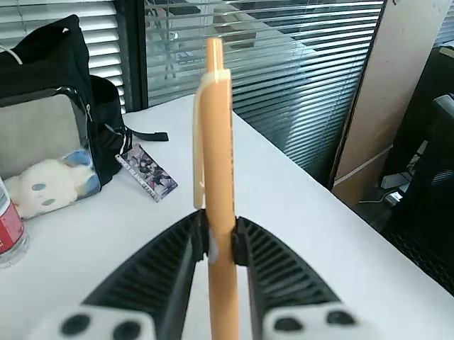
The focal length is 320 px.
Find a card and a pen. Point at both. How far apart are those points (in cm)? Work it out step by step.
Card: at (145, 173), depth ≈ 51.9 cm
Pen: at (216, 142), depth ≈ 12.5 cm
Difference in the image plane ≈ 13.8 cm
Depth difference = 51.9 − 12.5 = 39.4 cm
Distance = √(difference in the image plane² + depth difference²) = √(13.8² + 39.4²) = 41.7 cm
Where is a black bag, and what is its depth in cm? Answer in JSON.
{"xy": [57, 106], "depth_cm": 39.2}
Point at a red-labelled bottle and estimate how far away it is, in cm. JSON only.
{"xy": [8, 234], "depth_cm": 37.8}
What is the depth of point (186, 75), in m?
0.73
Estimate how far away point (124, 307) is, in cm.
8.1
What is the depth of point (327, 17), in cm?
85.1
